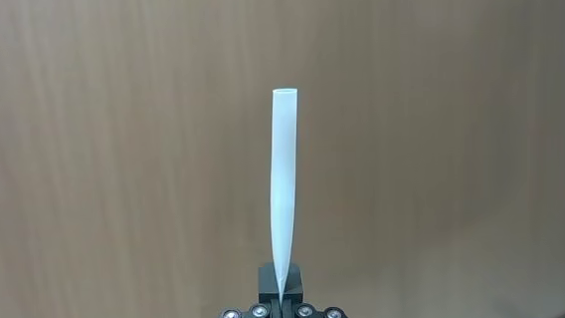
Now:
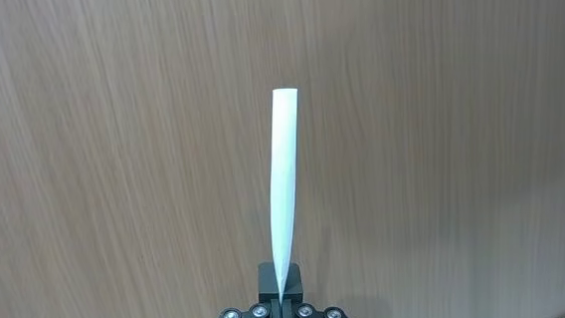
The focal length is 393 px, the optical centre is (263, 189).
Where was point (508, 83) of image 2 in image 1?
[430, 139]
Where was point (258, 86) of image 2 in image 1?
[198, 131]
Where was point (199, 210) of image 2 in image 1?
[137, 243]
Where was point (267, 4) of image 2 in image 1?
[209, 61]
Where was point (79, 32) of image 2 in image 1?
[32, 75]
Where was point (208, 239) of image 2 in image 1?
[144, 270]
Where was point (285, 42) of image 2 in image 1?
[226, 94]
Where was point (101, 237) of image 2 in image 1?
[39, 264]
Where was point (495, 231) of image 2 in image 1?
[420, 272]
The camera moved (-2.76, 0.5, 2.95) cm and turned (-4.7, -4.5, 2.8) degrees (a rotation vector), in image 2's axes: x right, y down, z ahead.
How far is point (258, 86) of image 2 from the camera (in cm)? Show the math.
In image 1: (198, 131)
Lens distortion: small
With the camera's turn undone = (198, 131) rotated by (4.7, 4.5, -2.8) degrees = (225, 101)
Parallax in x = 225 - 258 = -33 px
Pixels from centre = 225 - 263 = -38 px
Depth = (focal length · move right - pixels from centre · move ahead) / parallax = (393 · (-2.76) - (-38) · 2.95) / (-33) = (-1084.68 - (-112.1)) / (-33) = -972.58 / (-33) = 29.5 cm
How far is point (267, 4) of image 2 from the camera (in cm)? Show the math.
In image 1: (209, 61)
Lens distortion: small
With the camera's turn undone = (209, 61) rotated by (4.7, 4.5, -2.8) degrees = (232, 28)
Parallax in x = 232 - 267 = -35 px
Pixels from centre = 232 - 263 = -31 px
Depth = (focal length · move right - pixels from centre · move ahead) / parallax = (393 · (-2.76) - (-31) · 2.95) / (-35) = (-1084.68 - (-91.45)) / (-35) = -993.23 / (-35) = 28.4 cm
